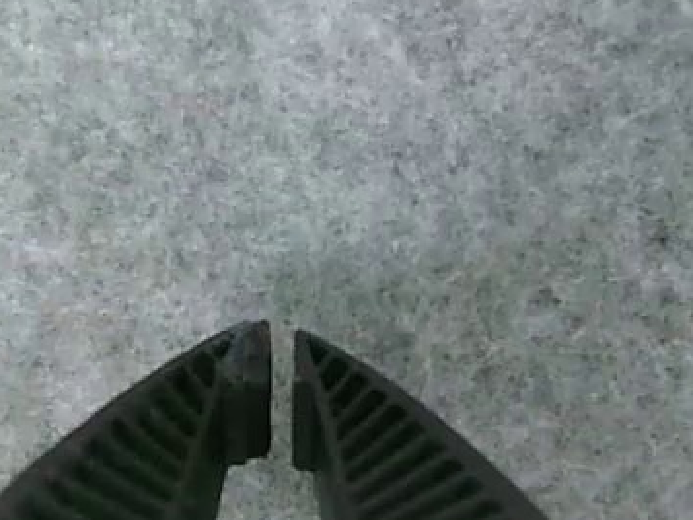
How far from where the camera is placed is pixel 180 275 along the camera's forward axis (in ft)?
0.460

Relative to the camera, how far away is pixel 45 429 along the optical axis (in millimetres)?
139

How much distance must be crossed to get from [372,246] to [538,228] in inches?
1.05

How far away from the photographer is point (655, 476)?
13.9 centimetres

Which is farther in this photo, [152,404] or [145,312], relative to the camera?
[145,312]

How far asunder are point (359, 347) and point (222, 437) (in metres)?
0.032

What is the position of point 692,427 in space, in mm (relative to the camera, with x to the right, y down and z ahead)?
(54, 26, 140)

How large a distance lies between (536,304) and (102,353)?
0.227ft

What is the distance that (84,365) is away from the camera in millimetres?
140

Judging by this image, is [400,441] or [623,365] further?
[623,365]

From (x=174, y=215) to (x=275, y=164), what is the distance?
1.8 centimetres

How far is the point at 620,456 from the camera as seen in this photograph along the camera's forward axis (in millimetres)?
139

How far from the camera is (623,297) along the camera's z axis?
14.0 cm

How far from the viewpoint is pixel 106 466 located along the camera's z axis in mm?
101

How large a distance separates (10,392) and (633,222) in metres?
0.102

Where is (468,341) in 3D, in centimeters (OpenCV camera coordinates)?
(1.9, 1.3, 14.0)

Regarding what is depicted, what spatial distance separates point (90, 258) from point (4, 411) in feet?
0.089

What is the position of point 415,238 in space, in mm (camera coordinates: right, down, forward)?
(11, -3, 140)

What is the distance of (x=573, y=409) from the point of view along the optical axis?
0.140 metres

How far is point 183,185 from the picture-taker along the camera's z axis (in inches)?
5.54

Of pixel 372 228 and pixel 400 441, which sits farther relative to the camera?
pixel 372 228
